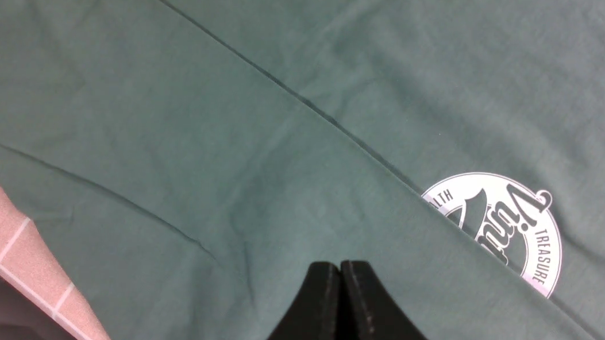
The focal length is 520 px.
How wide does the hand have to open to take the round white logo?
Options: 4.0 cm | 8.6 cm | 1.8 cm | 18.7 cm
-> 4.0 cm
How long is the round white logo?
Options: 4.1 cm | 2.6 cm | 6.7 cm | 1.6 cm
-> 6.7 cm
